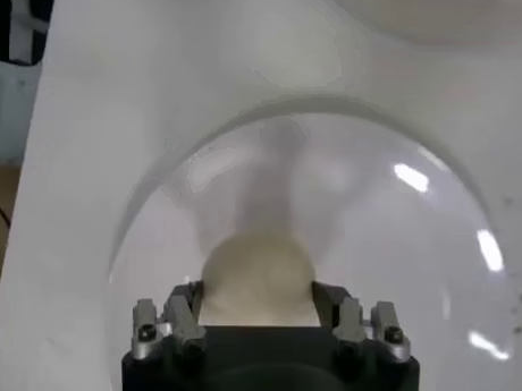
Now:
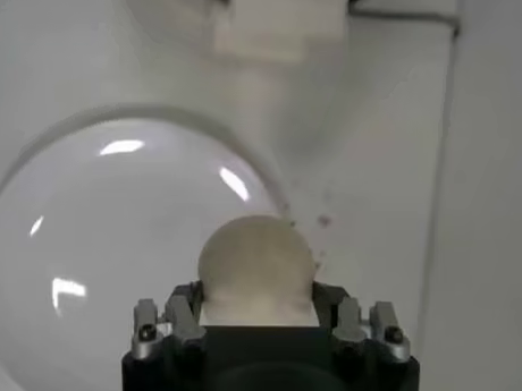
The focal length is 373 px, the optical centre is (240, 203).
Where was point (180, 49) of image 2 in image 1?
[359, 16]
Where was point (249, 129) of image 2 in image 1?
[448, 125]
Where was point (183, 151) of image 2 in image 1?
[371, 156]
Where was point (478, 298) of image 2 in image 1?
out of view
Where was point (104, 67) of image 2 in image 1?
[261, 42]
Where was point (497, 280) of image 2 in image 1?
out of view
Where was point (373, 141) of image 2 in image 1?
out of view
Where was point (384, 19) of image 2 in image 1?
out of view
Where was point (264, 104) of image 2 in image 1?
[470, 90]
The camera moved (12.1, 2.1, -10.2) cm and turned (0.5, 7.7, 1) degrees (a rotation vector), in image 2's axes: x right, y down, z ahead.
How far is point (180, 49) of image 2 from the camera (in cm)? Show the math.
Match in image 1: (359, 16)
Lens distortion: small
With the camera's turn undone = (359, 16) rotated by (-0.5, -7.7, -1) degrees = (302, 24)
Disparity in x = 302 − 180 = 122 px
Pixels from centre = 302 − 240 = 62 px
Depth = (focal length × move right − pixels from centre × move ahead) / disparity = (373 × 12.1 − 62 × (-10.2)) / 122 = (4513.3 − (-632.4)) / 122 = 5145.7 / 122 = 42.2 cm
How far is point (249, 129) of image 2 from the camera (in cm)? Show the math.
Match in image 1: (448, 125)
Lens distortion: small
With the camera's turn undone = (448, 125) rotated by (-0.5, -7.7, -1) degrees = (385, 130)
Disparity in x = 385 − 249 = 136 px
Pixels from centre = 385 − 240 = 145 px
Depth = (focal length × move right − pixels from centre × move ahead) / disparity = (373 × 12.1 − 145 × (-10.2)) / 136 = (4513.3 − (-1479)) / 136 = 5992.3 / 136 = 44.1 cm
